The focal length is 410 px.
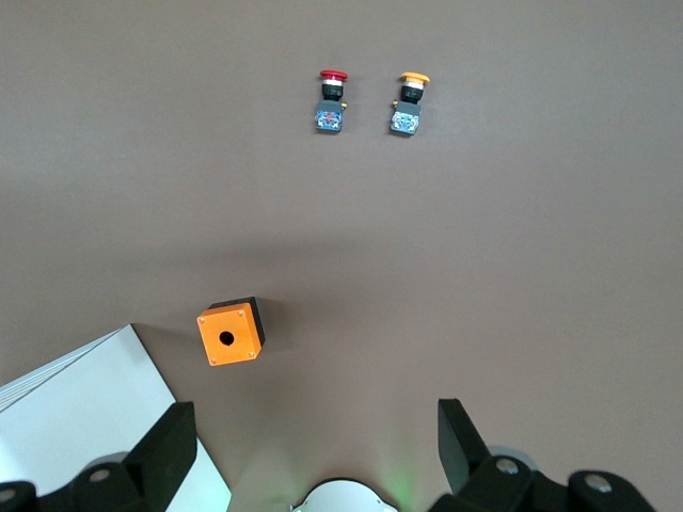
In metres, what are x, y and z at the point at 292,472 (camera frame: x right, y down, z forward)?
(-0.089, 0.372, 0.713)

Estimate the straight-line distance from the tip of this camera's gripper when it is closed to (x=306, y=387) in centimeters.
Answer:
53.8

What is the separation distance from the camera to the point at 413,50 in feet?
1.842

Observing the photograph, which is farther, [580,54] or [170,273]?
[170,273]

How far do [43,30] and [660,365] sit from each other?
1.044 meters

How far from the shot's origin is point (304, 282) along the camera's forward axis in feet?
2.093

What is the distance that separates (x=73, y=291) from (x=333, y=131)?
48.3 centimetres

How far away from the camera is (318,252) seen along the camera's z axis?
2.058ft

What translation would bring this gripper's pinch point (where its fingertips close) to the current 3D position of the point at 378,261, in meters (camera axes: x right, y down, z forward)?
(0.063, -0.053, 0.463)

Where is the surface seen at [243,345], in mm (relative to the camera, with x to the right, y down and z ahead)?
(-145, 126, 596)

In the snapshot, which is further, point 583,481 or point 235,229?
point 235,229

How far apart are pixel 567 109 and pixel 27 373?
0.941 metres

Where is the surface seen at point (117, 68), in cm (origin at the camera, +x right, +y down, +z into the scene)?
(-32.1, -26.9, 58.1)

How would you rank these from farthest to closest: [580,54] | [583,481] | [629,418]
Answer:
[629,418] > [580,54] > [583,481]

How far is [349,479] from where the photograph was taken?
711 millimetres

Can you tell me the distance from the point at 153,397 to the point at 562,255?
65.8cm

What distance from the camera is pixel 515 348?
2.127 feet

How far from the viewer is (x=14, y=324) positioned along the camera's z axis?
0.668 meters

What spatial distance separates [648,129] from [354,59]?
1.383 ft

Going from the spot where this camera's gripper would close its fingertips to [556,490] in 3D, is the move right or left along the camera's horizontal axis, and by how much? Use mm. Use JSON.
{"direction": "right", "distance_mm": 64}

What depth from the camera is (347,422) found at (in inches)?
27.07

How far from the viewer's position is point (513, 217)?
605 mm

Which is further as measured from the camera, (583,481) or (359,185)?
(359,185)

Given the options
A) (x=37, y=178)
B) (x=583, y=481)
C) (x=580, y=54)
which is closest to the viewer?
(x=583, y=481)

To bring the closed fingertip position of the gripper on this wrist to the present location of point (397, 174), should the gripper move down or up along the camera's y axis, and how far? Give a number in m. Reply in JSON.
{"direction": "up", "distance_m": 0.180}

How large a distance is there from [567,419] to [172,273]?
67.9cm

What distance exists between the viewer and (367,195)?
60.7 centimetres
